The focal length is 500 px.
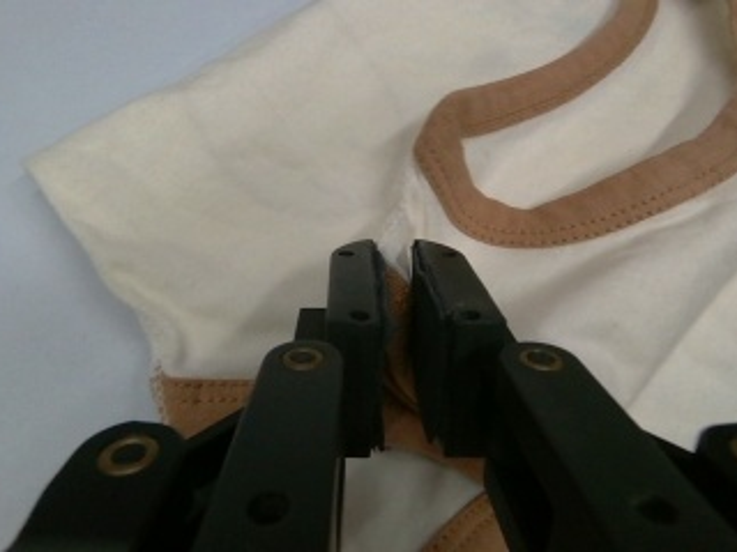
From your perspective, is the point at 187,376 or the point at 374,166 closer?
the point at 187,376

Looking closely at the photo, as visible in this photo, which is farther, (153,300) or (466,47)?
(466,47)

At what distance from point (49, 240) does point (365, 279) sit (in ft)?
0.251

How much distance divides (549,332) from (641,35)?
0.370 feet

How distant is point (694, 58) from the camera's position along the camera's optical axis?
0.532 feet

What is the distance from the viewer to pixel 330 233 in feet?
0.369

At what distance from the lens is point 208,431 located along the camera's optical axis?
0.068 metres

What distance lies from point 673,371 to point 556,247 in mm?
37

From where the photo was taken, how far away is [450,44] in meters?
0.142

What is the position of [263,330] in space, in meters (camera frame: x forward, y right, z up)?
(0.099, -0.021, -0.011)

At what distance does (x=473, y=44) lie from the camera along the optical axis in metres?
0.144

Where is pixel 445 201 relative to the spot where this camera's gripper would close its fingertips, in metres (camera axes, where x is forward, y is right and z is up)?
(0.005, 0.011, 0.019)

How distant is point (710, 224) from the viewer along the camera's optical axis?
5.01 inches

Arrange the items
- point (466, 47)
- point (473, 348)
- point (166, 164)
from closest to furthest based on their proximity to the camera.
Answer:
point (473, 348) → point (166, 164) → point (466, 47)

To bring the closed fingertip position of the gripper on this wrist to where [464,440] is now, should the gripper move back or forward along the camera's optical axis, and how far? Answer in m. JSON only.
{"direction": "back", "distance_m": 0.033}

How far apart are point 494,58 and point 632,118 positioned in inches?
1.71

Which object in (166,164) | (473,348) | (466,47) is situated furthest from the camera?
(466,47)

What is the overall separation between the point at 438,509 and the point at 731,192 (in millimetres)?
113

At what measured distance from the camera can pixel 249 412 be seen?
61mm

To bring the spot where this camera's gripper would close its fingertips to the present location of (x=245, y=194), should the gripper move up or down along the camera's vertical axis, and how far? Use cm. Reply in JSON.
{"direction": "up", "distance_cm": 2.0}

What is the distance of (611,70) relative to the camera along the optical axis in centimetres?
15.1

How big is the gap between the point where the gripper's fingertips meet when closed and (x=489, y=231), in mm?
24

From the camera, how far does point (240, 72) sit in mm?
128

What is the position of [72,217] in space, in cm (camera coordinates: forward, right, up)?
(11.1, -6.7, 1.3)

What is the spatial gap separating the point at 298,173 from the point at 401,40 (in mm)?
58

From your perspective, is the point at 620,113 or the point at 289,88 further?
the point at 620,113

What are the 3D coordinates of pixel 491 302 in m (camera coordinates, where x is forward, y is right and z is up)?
(0.081, 0.020, -0.004)
